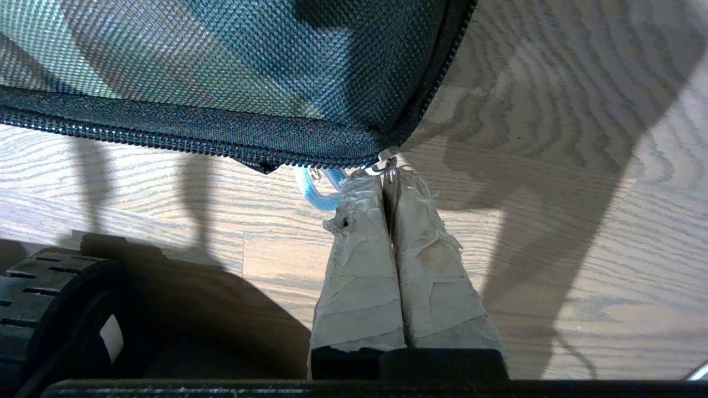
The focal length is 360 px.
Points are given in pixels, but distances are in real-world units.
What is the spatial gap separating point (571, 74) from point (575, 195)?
119mm

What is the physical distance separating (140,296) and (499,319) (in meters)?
0.424

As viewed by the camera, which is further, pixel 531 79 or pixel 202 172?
pixel 202 172

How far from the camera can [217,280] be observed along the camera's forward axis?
0.391m

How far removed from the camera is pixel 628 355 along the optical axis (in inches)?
17.87

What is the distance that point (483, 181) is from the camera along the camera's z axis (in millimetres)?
321

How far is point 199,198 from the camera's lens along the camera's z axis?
1.102 ft

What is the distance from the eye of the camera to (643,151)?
0.957 feet

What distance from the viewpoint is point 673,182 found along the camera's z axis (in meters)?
0.309

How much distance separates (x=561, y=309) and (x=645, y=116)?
24.0 centimetres

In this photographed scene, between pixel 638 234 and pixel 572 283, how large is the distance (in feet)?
0.269

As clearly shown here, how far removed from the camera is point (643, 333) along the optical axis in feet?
1.402

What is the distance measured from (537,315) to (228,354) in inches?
14.73

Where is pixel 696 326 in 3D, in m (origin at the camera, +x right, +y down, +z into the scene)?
(0.410, 0.152, 0.416)

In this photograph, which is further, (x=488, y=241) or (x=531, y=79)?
(x=488, y=241)

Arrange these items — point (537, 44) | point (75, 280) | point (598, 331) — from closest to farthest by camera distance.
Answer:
point (537, 44) < point (75, 280) < point (598, 331)

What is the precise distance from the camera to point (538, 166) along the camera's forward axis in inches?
12.18

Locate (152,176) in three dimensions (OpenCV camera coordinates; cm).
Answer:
(-18.5, -2.2, 32.5)

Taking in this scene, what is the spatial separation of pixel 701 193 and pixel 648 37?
0.170 m

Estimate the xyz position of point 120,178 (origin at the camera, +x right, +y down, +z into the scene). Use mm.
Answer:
(-216, -20, 327)

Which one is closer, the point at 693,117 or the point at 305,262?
the point at 693,117

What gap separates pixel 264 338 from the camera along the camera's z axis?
1.453 feet

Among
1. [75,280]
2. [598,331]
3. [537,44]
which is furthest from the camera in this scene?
[598,331]
